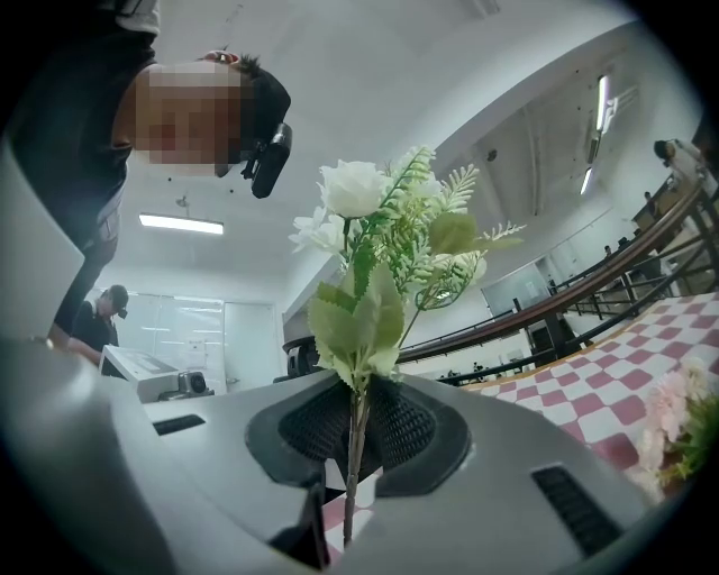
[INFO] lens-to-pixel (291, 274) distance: 3.52 metres
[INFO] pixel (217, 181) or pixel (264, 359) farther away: pixel (264, 359)
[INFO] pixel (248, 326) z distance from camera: 3.01 metres
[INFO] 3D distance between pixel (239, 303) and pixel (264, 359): 1.27 metres
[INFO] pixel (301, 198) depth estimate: 2.81 metres
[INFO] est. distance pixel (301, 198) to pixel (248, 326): 2.70 metres
